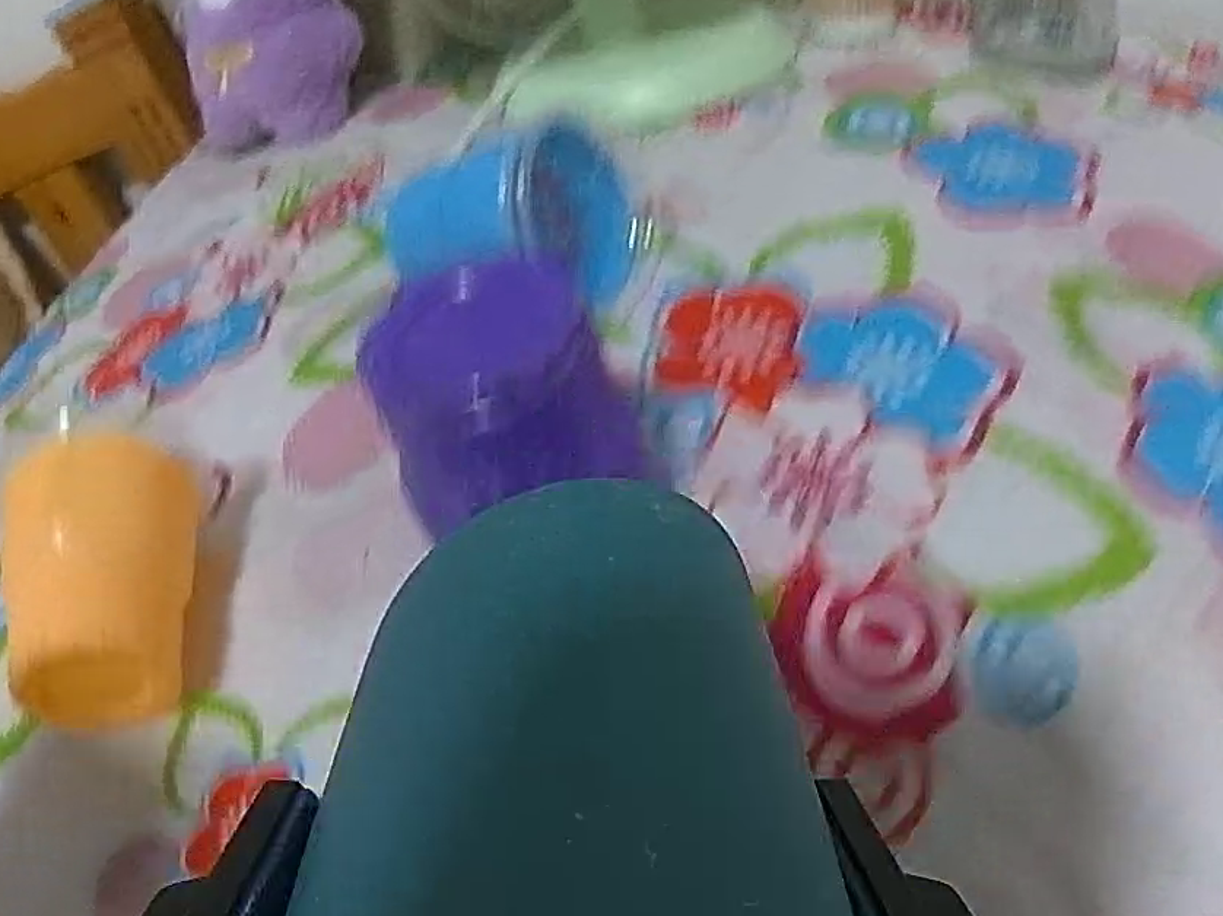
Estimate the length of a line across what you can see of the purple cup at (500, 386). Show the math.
Real size ≈ 4.9 cm
Opposite edges: (384, 421), (602, 357)
Size in pixels = √((602 − 384)² + (421 − 357)²) = 227 px
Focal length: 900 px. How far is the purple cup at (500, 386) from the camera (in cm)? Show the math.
Distance from the camera = focal length × real size / size in pixels = 900 × 4.9 / 227 = 19.4 cm
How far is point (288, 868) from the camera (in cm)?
9.1
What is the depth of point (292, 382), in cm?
34.3
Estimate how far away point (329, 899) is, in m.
0.077
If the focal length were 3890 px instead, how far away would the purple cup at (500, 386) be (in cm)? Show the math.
Distance from the camera = focal length × real size / size in pixels = 3890 × 4.9 / 227 = 84.0 cm
